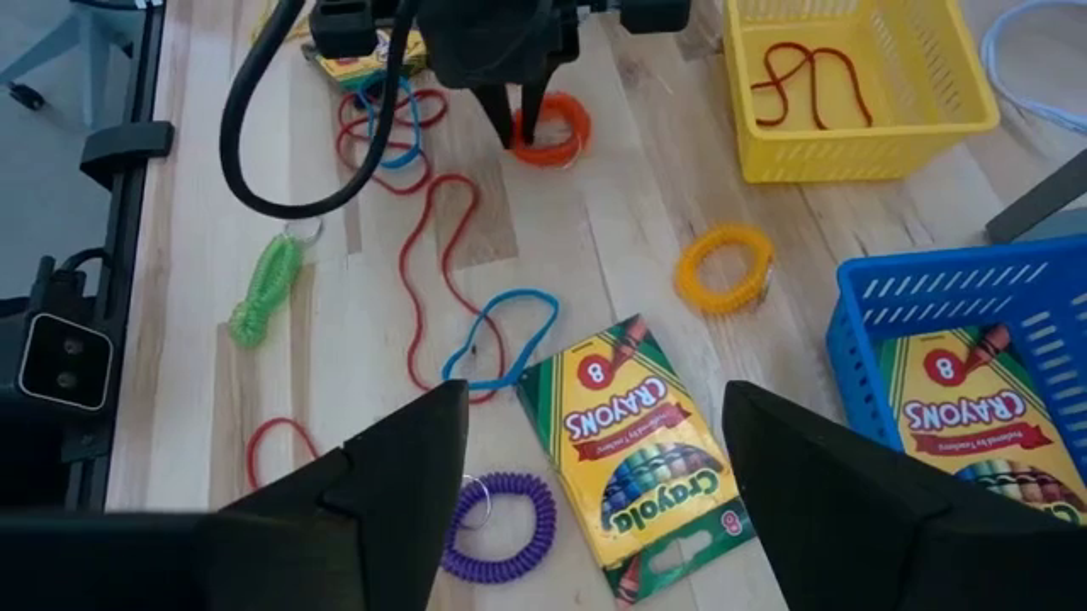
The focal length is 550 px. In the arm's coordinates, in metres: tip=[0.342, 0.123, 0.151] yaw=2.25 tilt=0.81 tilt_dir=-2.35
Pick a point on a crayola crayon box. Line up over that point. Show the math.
Crayola crayon box: pixel (639, 460)
Spot straight below the gripper: (604, 494)
Error right in the picture ~ 0.017 m
Error up in the picture ~ 0.015 m
Picture right, in the arm's axes = (cos(yaw), sin(yaw)) = (cos(2.25), sin(2.25)) = (-0.628, 0.778)
Picture up, in the arm's axes = (-sin(yaw), cos(yaw)) = (-0.778, -0.628)
Move = error right * picture right + error up * picture up = 0.017 * (-0.628, 0.778) + 0.015 * (-0.778, -0.628) = (-0.022, 0.004) m
Target = tip + move = (0.342, 0.123) + (-0.022, 0.004) = (0.320, 0.127) m
Length of the move = sqrt((-0.022)**2 + 0.004**2) = 0.022 m
Already lined up (within 0.02 m)? 0.022 >= 0.02, so no
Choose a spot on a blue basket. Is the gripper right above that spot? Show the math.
Blue basket: pixel (1013, 285)
Spot straight below the gripper: (604, 494)
Error right in the picture ~ 0.185 m
Error up in the picture ~ 0.084 m
Picture right, in the arm's axes = (cos(yaw), sin(yaw)) = (cos(2.25), sin(2.25)) = (-0.628, 0.778)
Picture up, in the arm's axes = (-sin(yaw), cos(yaw)) = (-0.778, -0.628)
Move = error right * picture right + error up * picture up = 0.185 * (-0.628, 0.778) + 0.084 * (-0.778, -0.628) = (-0.182, 0.091) m
Target = tip + move = (0.342, 0.123) + (-0.182, 0.091) = (0.160, 0.214) m
Length of the move = sqrt((-0.182)**2 + 0.091**2) = 0.203 m
Lined up (within 0.02 m)? 0.203 >= 0.02, so no
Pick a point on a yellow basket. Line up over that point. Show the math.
Yellow basket: pixel (904, 39)
Spot straight below the gripper: (604, 494)
Error right in the picture ~ 0.186 m
Error up in the picture ~ 0.250 m
Picture right, in the arm's axes = (cos(yaw), sin(yaw)) = (cos(2.25), sin(2.25)) = (-0.628, 0.778)
Picture up, in the arm's axes = (-sin(yaw), cos(yaw)) = (-0.778, -0.628)
Move = error right * picture right + error up * picture up = 0.186 * (-0.628, 0.778) + 0.250 * (-0.778, -0.628) = (-0.311, -0.012) m
Target = tip + move = (0.342, 0.123) + (-0.311, -0.012) = (0.031, 0.111) m
Length of the move = sqrt((-0.311)**2 + (-0.012)**2) = 0.311 m
Already lined up (within 0.02 m)? 0.311 >= 0.02, so no
